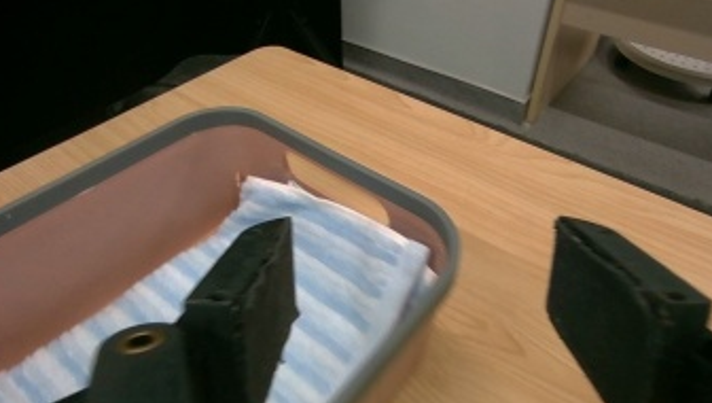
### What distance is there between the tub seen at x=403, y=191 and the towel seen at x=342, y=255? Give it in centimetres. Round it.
approximately 5 centimetres

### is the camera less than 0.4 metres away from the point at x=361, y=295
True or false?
true

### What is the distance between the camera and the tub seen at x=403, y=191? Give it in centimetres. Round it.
approximately 23 centimetres

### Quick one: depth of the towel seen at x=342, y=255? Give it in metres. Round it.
approximately 0.25 metres

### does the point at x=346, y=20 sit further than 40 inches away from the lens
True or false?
true

